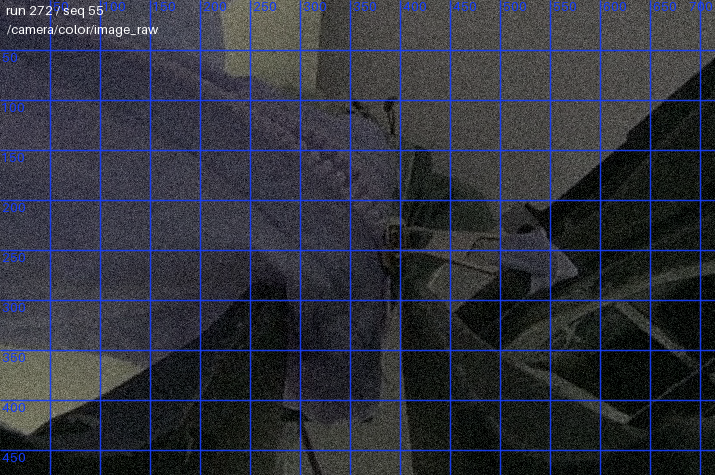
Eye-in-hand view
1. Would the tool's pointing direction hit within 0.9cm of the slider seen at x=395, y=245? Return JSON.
{"result": false}
